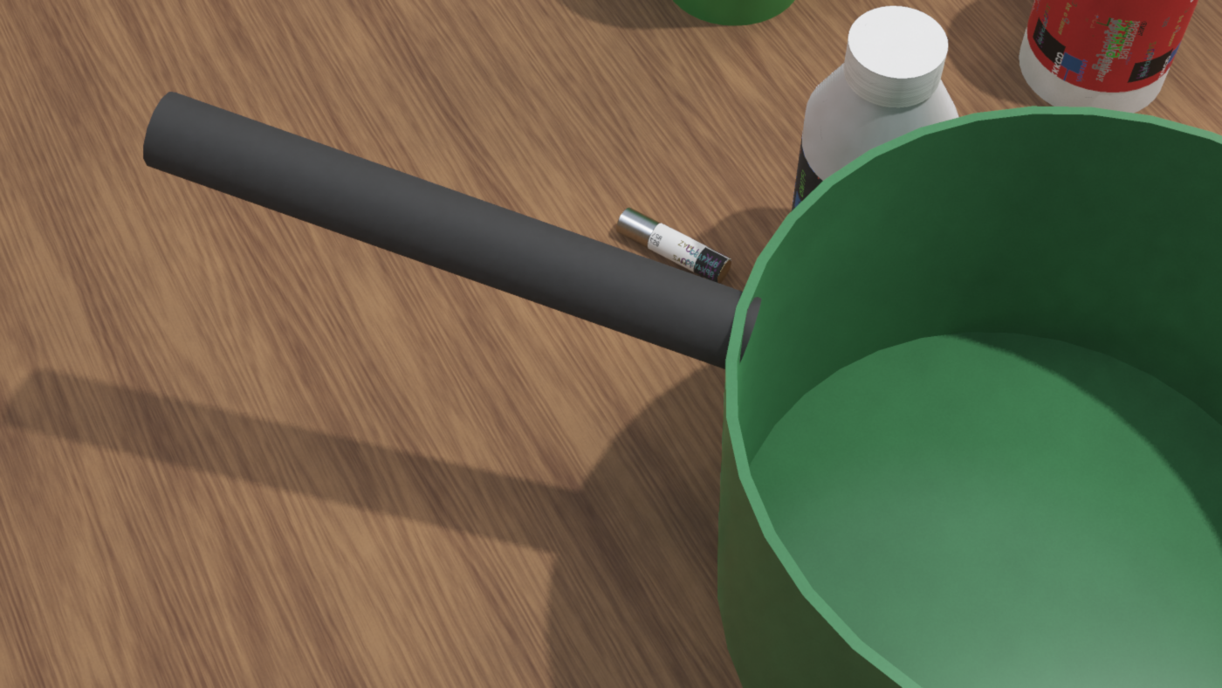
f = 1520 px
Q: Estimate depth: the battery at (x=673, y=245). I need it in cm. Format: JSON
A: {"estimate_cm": 55.3}
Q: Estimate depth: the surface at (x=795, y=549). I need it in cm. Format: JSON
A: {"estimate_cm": 49.2}
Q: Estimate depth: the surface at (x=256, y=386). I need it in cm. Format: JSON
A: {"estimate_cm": 53.4}
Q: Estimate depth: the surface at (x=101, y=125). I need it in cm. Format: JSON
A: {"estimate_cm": 60.1}
